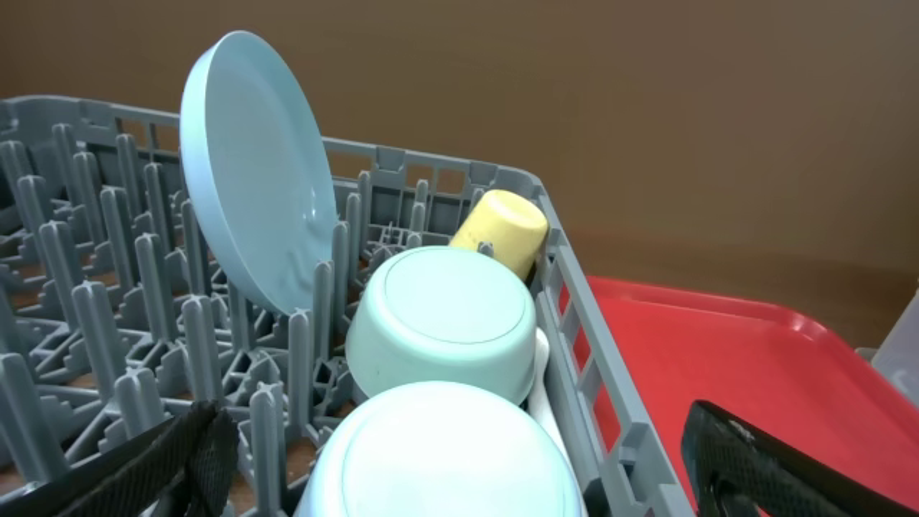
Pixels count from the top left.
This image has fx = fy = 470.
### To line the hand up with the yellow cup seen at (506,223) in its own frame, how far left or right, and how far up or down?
Right by 3.3 centimetres and down by 5.7 centimetres.

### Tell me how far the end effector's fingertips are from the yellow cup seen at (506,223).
About 26.1 centimetres.

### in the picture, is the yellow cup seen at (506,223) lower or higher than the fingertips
Higher.

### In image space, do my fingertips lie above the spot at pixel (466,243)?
No.

